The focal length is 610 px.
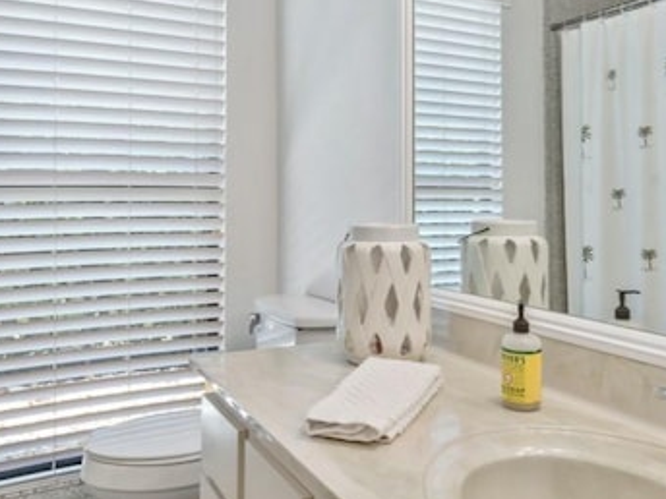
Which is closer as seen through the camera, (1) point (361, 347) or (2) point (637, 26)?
(2) point (637, 26)

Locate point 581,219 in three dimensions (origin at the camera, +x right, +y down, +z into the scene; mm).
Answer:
(470, -58, 1136)

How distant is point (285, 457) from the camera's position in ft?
2.96

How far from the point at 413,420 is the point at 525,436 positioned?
0.56 ft

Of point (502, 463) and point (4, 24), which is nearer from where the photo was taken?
point (502, 463)

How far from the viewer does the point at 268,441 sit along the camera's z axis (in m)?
0.97

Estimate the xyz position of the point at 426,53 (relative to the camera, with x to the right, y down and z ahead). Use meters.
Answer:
(0.24, -0.50, 1.52)

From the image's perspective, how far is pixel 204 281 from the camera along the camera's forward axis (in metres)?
2.33

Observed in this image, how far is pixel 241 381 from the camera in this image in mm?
1193

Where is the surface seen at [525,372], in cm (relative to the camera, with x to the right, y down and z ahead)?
(32, 20, 101)

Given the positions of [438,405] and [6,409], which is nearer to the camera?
[438,405]

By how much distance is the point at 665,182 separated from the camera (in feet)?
3.21

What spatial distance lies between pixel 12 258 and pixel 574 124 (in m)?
1.79

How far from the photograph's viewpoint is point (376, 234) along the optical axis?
129 centimetres

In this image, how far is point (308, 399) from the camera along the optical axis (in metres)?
1.10

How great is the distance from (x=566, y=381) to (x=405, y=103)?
0.82 meters

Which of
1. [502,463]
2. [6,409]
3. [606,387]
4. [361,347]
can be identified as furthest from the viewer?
[6,409]

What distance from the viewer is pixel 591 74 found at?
110 cm

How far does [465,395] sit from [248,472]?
0.40 m

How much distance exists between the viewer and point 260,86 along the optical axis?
2.40 metres

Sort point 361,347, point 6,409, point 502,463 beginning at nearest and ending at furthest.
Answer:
point 502,463 < point 361,347 < point 6,409

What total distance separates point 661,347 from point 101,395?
6.08ft

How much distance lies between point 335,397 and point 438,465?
0.22 metres
